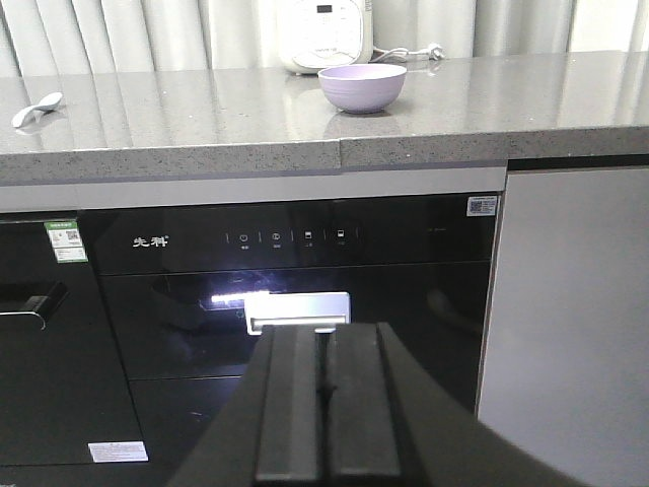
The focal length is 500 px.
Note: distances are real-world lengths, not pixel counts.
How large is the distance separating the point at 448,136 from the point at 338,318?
32.2cm

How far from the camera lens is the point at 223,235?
0.736 metres

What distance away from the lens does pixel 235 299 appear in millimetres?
782

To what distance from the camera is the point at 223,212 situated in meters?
0.720

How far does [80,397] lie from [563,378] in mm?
815

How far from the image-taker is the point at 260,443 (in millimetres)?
76

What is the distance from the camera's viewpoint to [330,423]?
8.2cm

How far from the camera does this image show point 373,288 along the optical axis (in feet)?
2.543

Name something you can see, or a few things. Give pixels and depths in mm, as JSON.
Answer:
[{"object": "grey cabinet door", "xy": [574, 324], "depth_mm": 803}, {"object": "spoon", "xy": [38, 107], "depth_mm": 841}]

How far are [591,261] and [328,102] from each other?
0.477 m

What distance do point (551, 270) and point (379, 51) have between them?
694mm

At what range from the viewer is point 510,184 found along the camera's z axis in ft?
2.297

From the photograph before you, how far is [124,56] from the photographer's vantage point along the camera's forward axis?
1.233m

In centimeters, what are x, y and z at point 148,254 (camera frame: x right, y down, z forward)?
(-26.1, 4.0, 74.7)

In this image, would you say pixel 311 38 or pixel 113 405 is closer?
pixel 113 405

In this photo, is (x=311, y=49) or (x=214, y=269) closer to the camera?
(x=214, y=269)

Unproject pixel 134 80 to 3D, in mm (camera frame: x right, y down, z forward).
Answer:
(-428, -329, 1137)

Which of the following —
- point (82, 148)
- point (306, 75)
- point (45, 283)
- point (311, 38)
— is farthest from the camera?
point (306, 75)
